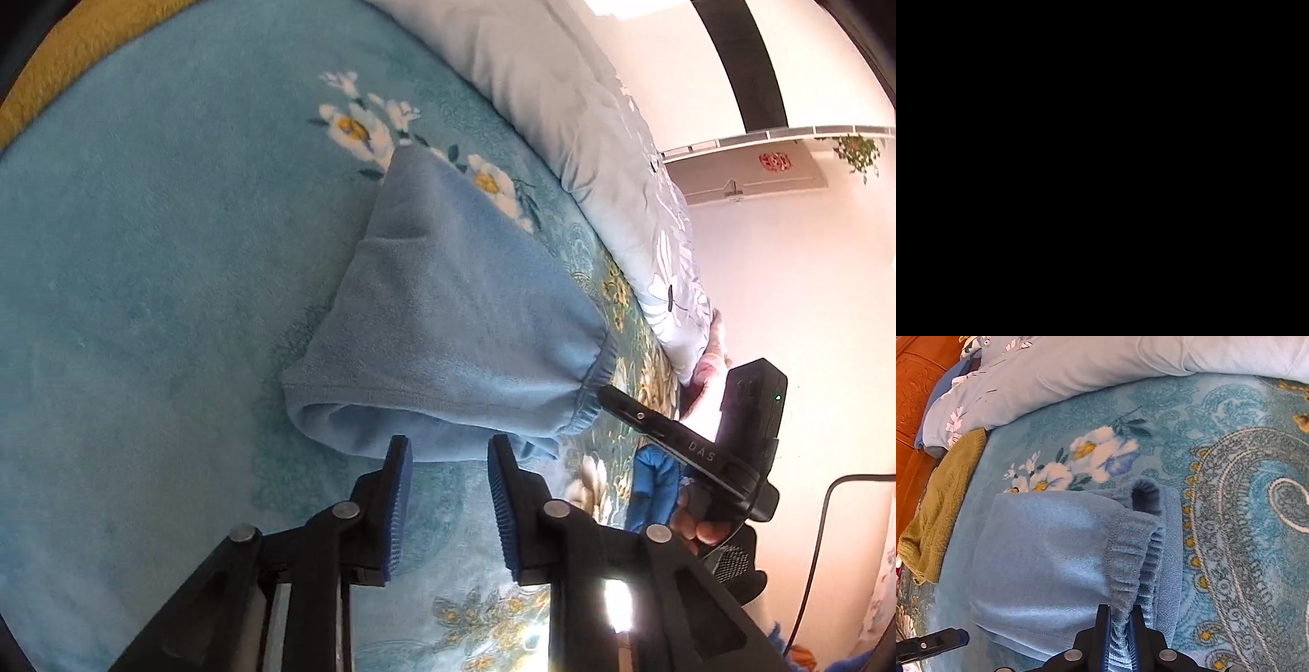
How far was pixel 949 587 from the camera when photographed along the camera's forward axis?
344 mm

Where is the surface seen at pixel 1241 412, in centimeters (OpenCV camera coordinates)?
(13.4, -10.0, 18.4)

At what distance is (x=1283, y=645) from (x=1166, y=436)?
0.689ft

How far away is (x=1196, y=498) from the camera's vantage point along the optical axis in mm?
175

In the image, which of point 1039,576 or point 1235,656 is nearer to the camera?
point 1235,656

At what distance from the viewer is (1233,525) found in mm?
151

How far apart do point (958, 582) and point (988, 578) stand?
21.2cm

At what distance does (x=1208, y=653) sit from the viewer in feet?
0.392

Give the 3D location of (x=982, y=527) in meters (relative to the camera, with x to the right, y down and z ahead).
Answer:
(-0.203, 0.031, 0.344)

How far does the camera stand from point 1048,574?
0.517 feet

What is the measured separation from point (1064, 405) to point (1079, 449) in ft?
0.410

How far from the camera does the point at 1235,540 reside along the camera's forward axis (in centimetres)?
14.5

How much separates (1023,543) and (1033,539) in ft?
0.046

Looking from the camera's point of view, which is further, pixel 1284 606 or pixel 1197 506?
pixel 1197 506

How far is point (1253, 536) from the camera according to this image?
14.0 centimetres

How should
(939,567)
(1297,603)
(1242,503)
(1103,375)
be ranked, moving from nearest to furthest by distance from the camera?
(1297,603)
(1242,503)
(1103,375)
(939,567)

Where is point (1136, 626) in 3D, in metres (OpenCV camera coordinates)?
(0.015, 0.053, 0.088)

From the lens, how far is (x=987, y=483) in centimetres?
39.1

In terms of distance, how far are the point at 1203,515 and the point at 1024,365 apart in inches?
18.65

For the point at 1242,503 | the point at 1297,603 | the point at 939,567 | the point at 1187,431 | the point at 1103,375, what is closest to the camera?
the point at 1297,603

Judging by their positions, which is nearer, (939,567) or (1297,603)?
(1297,603)

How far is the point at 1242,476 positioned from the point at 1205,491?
0.118 ft

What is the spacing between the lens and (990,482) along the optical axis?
385mm
